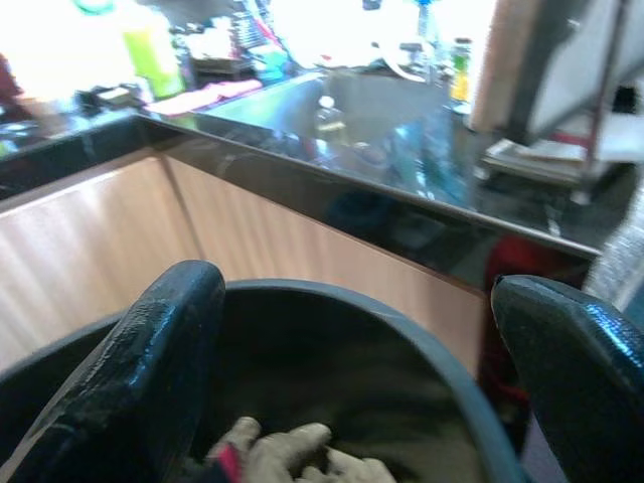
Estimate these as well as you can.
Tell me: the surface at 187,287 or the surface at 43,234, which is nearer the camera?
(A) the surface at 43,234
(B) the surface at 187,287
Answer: B
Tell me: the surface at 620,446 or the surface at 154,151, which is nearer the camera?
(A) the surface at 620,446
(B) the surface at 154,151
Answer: A
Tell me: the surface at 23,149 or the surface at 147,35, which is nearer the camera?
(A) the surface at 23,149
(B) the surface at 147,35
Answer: A
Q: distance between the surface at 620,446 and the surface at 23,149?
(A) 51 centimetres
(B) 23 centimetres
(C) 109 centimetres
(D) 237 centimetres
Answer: C
